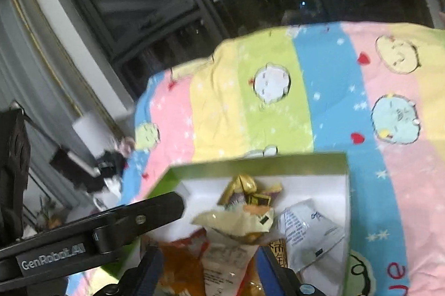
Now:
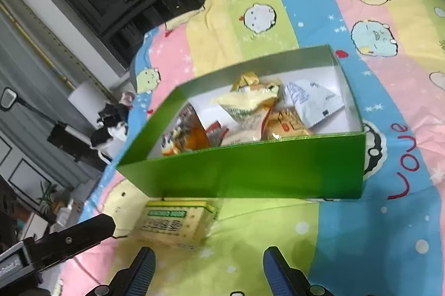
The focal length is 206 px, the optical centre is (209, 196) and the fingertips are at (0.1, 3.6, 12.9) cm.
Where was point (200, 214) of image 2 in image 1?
out of view
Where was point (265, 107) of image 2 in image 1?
[254, 237]
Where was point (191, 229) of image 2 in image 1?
out of view
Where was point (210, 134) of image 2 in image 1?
[192, 245]
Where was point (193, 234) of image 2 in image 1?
out of view
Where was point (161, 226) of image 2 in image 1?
out of view
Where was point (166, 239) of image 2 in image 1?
out of view
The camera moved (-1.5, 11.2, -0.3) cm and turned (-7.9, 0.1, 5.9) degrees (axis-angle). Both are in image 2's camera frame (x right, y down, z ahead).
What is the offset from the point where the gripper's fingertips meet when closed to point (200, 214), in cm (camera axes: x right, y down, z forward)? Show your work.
Match in image 1: out of view, so can't triangulate
Depth by eye ≈ 20.8 cm
Right of the camera = (x − centre x) × depth / focal length = (200 − 209) × 20.8 / 206 = -0.9 cm
Down from the camera = (y − centre y) × depth / focal length = (214 − 196) × 20.8 / 206 = 1.8 cm
From the fingertips = (right, down, depth) − fingertips = (-0.9, 1.8, 20.8) − (0.1, 3.6, 12.9) = (-1.0, -1.8, 7.9) cm
Would closing now pinch that exact spot? no
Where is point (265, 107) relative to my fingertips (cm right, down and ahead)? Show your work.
Match in image 1: (254, 237)
Lens distortion: too large to triangulate
Depth by eye ≈ 21.7 cm
Right of the camera ≈ 6.5 cm
Down from the camera ≈ -10.4 cm
From the fingertips = (right, down, depth) − fingertips = (6.5, -10.4, 21.7) − (0.1, 3.6, 12.9) = (6.4, -14.0, 8.8) cm
Would closing now pinch that exact spot? no
